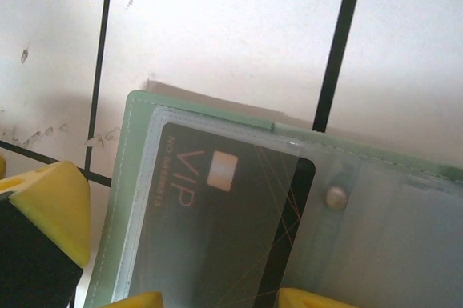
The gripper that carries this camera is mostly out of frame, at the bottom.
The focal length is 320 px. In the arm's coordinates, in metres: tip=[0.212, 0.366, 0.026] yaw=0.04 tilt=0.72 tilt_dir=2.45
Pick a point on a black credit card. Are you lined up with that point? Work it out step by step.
Black credit card: at (221, 227)
Going straight down, the gripper lands at: (231, 299)
Error right in the picture ≈ -0.003 m
Error up in the picture ≈ 0.023 m
Picture right, in the arm's axes = (cos(yaw), sin(yaw)) = (cos(0.04), sin(0.04)) = (0.999, 0.040)
Picture up, in the arm's axes = (-sin(yaw), cos(yaw)) = (-0.040, 0.999)
Move = error right × picture right + error up × picture up = -0.003 × (0.999, 0.040) + 0.023 × (-0.040, 0.999) = (-0.004, 0.023) m
Target = tip + move = (0.212, 0.366) + (-0.004, 0.023) = (0.208, 0.389) m
Length of the move = √((-0.004)² + 0.023²) = 0.023 m
Lined up (within 0.02 m)? 0.023 ≥ 0.02, so no
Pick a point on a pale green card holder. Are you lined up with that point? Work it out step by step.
Pale green card holder: at (121, 195)
Going straight down, the gripper lands at: (231, 299)
Error right in the picture ≈ -0.050 m
Error up in the picture ≈ 0.033 m
Picture right, in the arm's axes = (cos(yaw), sin(yaw)) = (cos(0.04), sin(0.04)) = (0.999, 0.040)
Picture up, in the arm's axes = (-sin(yaw), cos(yaw)) = (-0.040, 0.999)
Move = error right × picture right + error up × picture up = -0.050 × (0.999, 0.040) + 0.033 × (-0.040, 0.999) = (-0.051, 0.031) m
Target = tip + move = (0.212, 0.366) + (-0.051, 0.031) = (0.161, 0.397) m
Length of the move = √((-0.051)² + 0.031²) = 0.060 m
Lined up (within 0.02 m)? 0.060 ≥ 0.02, so no
